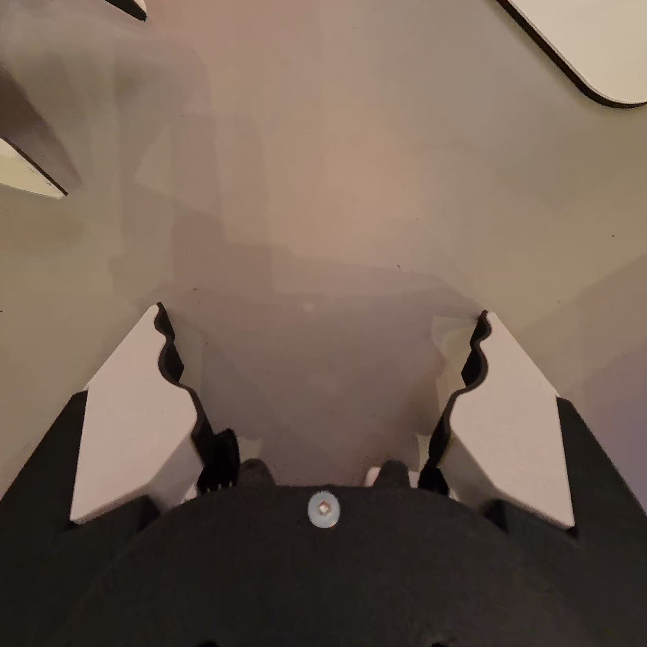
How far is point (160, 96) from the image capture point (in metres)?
0.154

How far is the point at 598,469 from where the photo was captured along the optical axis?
0.060 m

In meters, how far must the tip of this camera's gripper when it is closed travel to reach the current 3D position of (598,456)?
0.119

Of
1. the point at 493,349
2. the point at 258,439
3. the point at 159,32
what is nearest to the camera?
the point at 493,349

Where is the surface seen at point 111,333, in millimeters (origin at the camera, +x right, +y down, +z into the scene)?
(-107, 5, 137)

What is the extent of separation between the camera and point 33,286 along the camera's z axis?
5.48 inches

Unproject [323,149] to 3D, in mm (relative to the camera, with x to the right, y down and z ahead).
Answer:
(0, -97, 151)

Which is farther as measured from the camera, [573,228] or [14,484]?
[573,228]

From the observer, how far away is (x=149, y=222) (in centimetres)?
14.5

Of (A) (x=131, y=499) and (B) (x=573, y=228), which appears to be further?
(B) (x=573, y=228)

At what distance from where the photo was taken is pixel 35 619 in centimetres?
4.0

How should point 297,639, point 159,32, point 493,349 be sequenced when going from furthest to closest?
point 159,32, point 493,349, point 297,639

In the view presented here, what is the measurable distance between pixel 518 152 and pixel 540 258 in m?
0.062

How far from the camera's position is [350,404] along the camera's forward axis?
13.4 centimetres

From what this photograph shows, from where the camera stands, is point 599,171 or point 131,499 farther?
point 599,171

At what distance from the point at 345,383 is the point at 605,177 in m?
0.183

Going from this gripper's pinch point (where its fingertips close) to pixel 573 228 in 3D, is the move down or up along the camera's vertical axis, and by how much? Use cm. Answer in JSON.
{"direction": "up", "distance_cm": 3.6}

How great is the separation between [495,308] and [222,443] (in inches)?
6.01

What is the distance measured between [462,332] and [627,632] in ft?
0.362

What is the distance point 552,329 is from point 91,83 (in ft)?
0.937

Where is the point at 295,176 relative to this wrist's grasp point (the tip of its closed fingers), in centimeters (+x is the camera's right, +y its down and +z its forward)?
(-1.6, -6.6, -0.3)

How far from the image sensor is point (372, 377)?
0.136m

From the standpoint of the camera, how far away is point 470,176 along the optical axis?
15.0 cm

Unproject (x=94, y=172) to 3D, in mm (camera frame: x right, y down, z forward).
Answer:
(-124, -82, 147)

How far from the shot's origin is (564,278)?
143 mm

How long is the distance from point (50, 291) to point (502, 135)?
0.845 feet

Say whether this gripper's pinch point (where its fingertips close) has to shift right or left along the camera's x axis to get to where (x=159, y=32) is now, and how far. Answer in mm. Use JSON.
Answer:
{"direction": "left", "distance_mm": 96}
